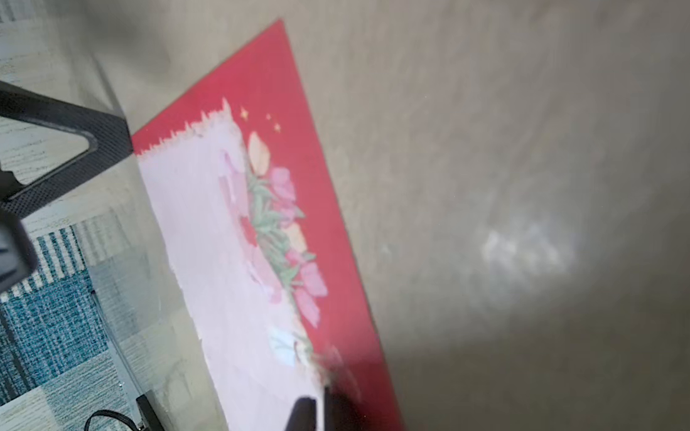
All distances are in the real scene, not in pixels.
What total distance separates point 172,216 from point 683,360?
0.488 feet

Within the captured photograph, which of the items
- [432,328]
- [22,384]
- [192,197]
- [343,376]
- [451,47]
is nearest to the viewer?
[451,47]

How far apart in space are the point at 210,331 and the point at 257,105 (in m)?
0.11

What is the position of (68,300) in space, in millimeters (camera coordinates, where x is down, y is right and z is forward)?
(116, -410, 613)

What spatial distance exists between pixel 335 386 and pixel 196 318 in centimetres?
10.0

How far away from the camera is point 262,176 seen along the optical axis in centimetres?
9.1

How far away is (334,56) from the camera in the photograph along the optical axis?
0.06 meters

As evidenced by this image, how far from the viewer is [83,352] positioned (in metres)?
0.65

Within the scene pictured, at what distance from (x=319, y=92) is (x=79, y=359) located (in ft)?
2.45

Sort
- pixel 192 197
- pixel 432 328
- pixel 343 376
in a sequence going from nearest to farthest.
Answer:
pixel 432 328
pixel 343 376
pixel 192 197

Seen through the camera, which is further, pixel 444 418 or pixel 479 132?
pixel 444 418

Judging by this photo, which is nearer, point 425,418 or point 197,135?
point 425,418

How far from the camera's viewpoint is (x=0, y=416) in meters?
0.60

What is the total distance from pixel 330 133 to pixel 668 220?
44 mm

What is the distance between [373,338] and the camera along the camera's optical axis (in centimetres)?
8.1

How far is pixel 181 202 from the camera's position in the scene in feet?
0.46

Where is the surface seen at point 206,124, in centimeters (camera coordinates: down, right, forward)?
(-2.2, -3.5, 10.4)

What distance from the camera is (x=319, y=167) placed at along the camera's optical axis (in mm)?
74

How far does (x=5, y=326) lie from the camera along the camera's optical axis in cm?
56.7

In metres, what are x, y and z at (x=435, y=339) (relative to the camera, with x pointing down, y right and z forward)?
(0.018, 0.014, 0.068)

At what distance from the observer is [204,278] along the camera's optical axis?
151mm

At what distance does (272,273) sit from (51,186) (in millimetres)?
125
